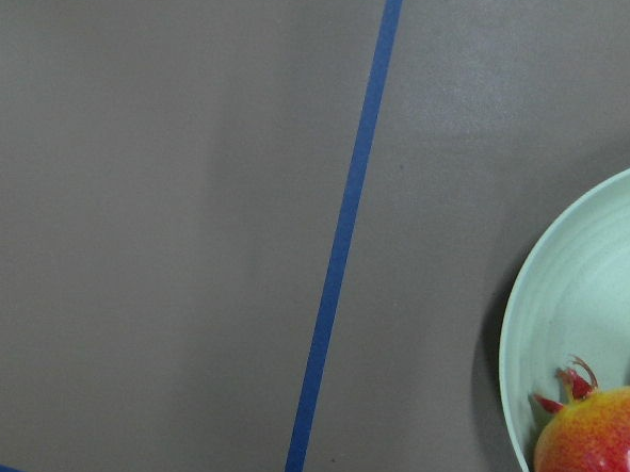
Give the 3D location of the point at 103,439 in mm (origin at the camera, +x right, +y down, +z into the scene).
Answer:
(-128, 124, 296)

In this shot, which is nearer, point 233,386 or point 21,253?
point 233,386

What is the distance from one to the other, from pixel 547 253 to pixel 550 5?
0.15m

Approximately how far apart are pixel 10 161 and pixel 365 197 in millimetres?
236

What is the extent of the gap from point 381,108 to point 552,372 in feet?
0.59

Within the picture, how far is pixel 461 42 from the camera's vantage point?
0.30 meters

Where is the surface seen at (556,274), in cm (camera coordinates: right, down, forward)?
(13.2, 2.1, 27.1)

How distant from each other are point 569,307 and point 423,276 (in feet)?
0.26

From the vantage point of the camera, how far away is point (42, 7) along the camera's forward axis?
0.34 metres

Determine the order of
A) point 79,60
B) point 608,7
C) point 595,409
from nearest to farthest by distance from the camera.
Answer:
point 595,409, point 608,7, point 79,60

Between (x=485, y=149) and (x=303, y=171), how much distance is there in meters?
0.11

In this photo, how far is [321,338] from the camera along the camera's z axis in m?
0.29

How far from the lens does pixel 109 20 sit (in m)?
0.33

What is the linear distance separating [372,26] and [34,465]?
34.5cm

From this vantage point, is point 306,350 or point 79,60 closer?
point 306,350

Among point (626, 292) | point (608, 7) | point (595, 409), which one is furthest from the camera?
point (608, 7)

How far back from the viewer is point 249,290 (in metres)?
0.30

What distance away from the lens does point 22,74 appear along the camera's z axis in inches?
13.00

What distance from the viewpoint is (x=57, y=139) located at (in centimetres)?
32.2

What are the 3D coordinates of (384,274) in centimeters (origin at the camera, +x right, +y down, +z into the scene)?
(4.1, 2.3, 29.2)

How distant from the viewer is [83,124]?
0.32 meters

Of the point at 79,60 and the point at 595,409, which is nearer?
the point at 595,409

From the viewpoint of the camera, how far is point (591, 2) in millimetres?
299
